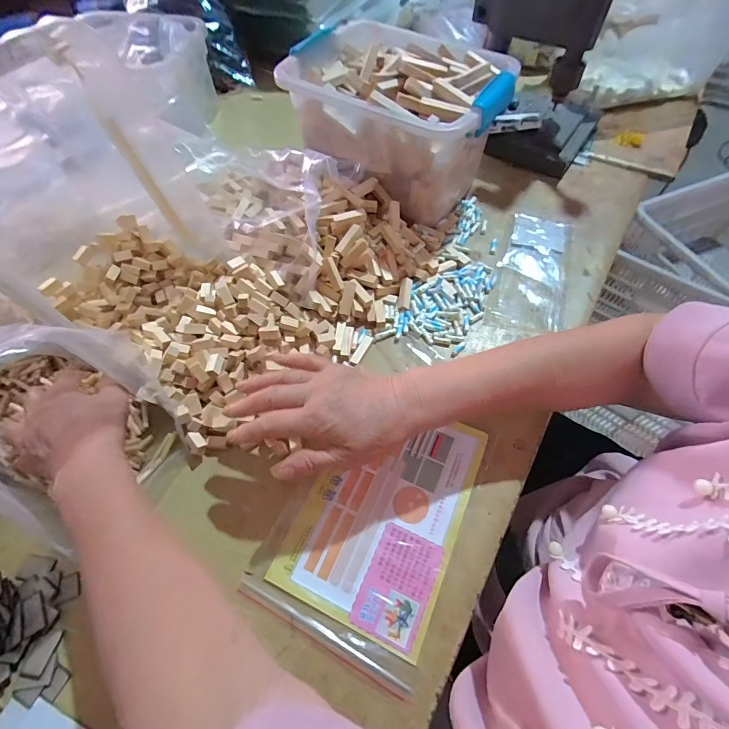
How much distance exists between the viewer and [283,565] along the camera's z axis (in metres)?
0.34

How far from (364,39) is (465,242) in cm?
31.6

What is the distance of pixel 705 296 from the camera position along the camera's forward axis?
1.03 meters

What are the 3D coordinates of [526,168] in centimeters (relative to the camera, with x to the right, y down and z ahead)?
(25.2, -30.7, 59.4)

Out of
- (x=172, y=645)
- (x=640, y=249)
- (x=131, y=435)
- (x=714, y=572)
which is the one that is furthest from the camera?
(x=640, y=249)

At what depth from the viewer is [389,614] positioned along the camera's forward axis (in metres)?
0.32

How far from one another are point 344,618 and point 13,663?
26.7 centimetres

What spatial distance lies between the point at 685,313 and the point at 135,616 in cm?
44.2

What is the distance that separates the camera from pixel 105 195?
1.730ft

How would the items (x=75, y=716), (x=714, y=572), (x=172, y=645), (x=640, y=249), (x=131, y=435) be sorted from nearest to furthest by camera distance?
(x=714, y=572)
(x=172, y=645)
(x=75, y=716)
(x=131, y=435)
(x=640, y=249)

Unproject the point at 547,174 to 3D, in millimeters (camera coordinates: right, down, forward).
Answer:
(281, -292, 586)

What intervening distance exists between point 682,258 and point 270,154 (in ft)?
4.02

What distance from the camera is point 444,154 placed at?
0.44 meters

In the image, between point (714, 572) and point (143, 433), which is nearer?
point (714, 572)

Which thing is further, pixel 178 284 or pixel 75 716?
pixel 178 284

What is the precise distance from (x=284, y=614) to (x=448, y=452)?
7.98 inches

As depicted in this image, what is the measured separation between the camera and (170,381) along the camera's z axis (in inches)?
15.14

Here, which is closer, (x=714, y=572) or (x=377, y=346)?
(x=714, y=572)

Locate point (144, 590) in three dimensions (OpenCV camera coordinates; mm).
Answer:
(-138, 141, 238)

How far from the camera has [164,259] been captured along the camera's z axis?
18.42 inches

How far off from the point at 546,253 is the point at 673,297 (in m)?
0.81

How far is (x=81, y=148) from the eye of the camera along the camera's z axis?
1.577ft

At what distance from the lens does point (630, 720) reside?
168 mm
